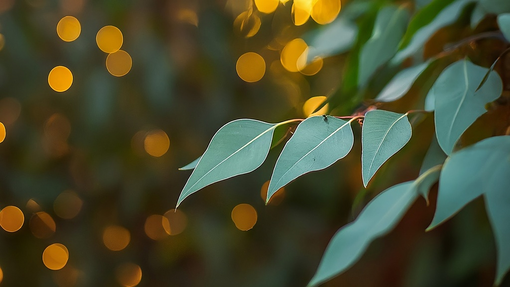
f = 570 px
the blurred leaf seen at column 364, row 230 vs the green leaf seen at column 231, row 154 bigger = the blurred leaf
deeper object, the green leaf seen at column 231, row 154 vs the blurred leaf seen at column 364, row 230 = the blurred leaf
